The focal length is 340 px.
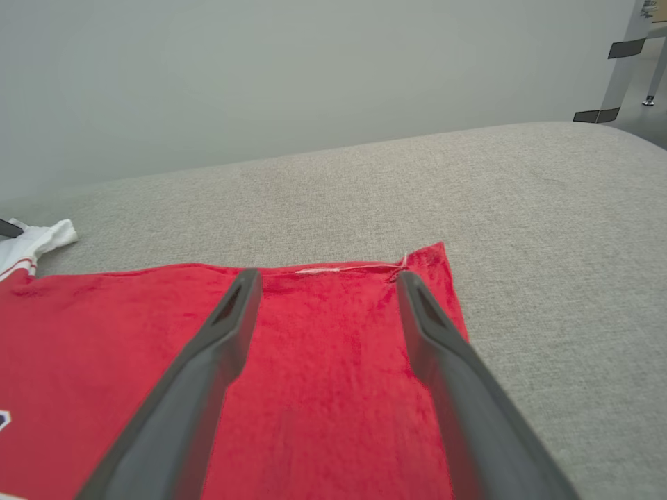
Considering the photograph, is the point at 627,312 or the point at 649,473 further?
the point at 627,312

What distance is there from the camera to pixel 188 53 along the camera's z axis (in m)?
0.48

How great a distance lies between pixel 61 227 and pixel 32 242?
0.03 meters

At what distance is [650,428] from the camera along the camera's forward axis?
5.27 inches

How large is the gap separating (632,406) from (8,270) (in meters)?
0.39

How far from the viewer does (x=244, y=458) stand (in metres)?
0.14

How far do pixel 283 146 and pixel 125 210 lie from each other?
1.071ft

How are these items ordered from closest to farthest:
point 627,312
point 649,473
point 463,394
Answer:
point 463,394 → point 649,473 → point 627,312

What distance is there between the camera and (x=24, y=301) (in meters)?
0.22

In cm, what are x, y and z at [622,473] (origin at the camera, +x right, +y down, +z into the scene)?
(10.6, 8.2, 12.4)

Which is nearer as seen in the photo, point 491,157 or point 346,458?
point 346,458

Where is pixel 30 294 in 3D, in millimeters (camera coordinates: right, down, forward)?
(-213, 31, 222)

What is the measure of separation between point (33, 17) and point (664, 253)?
763mm

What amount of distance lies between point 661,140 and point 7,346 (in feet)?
5.77

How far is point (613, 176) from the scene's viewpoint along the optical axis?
0.27 metres

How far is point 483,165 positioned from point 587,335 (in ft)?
0.58

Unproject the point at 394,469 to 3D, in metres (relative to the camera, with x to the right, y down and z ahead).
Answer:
(0.023, 0.083, 0.129)

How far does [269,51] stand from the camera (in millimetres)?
481

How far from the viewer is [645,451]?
0.13m

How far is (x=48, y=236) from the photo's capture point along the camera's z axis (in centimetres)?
25.6

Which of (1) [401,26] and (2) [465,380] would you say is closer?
(2) [465,380]

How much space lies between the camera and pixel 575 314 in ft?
0.57

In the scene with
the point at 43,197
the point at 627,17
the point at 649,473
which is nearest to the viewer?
the point at 649,473
